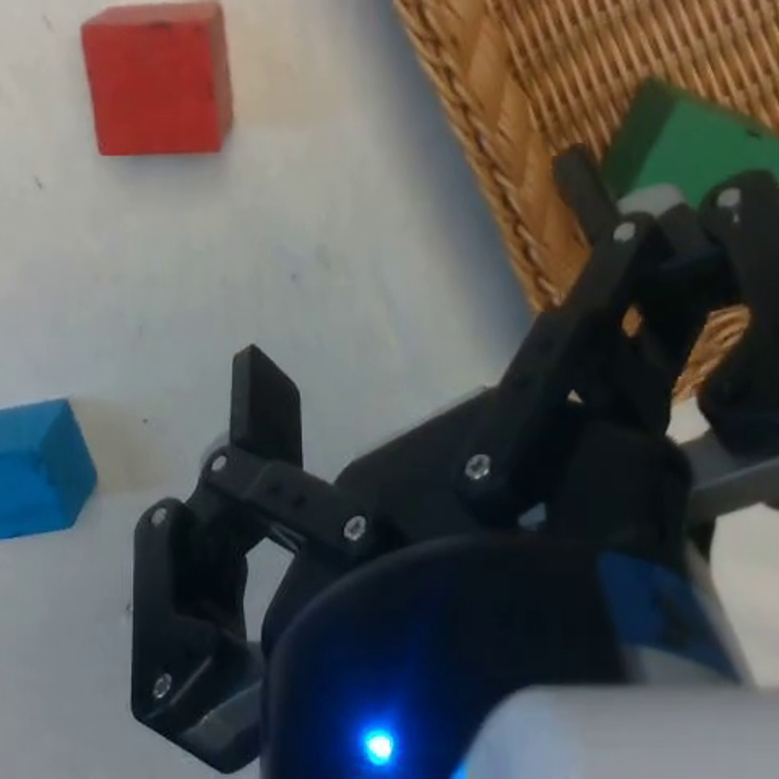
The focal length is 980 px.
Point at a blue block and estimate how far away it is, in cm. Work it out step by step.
Position in the image: (21, 471)
Endpoints: (10, 410), (32, 532)
Size in the image = √((32 - 10)² + (532 - 410)²) = 124 px
Real size ≈ 6.5 cm
Depth = focal length × real size / size in the image = 980 × 6.5 / 124 = 51.4 cm
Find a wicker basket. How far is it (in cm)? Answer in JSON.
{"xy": [537, 77], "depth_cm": 39.8}
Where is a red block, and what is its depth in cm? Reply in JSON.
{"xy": [154, 57], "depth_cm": 37.4}
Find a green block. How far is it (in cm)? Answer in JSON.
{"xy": [677, 138], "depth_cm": 35.4}
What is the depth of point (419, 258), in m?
0.455
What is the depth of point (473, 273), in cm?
45.6
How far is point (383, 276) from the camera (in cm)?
46.1
